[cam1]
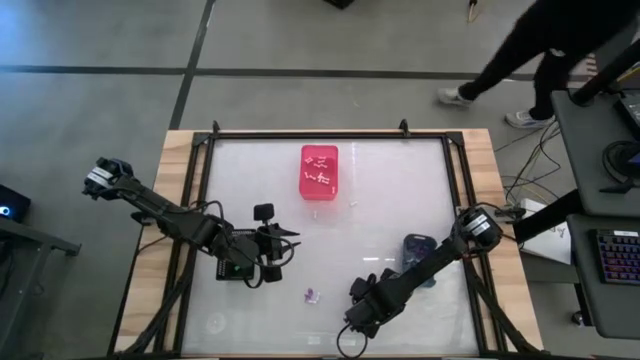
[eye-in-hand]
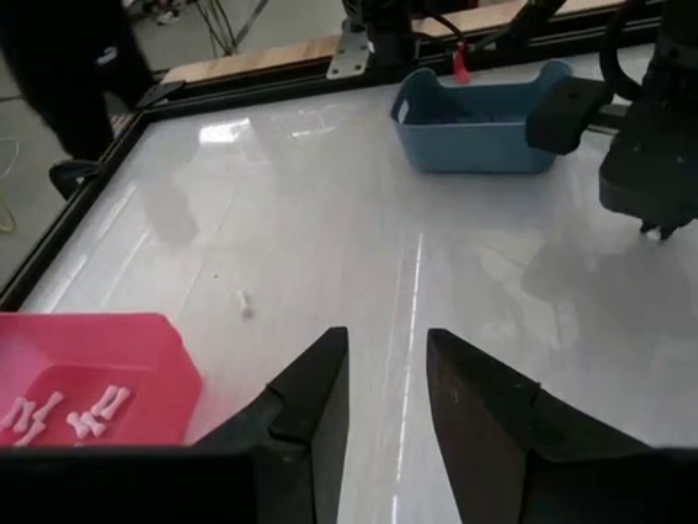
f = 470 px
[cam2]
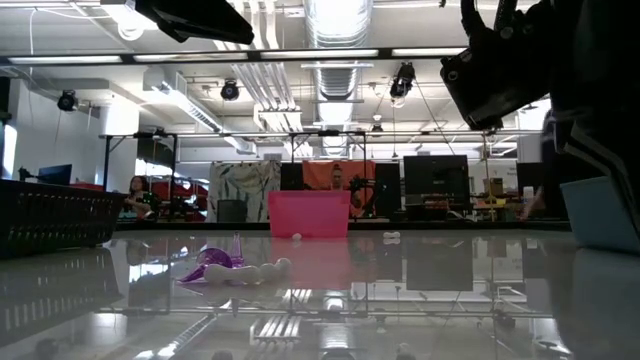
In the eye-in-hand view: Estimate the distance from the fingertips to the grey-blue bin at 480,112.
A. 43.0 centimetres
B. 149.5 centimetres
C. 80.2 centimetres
A.

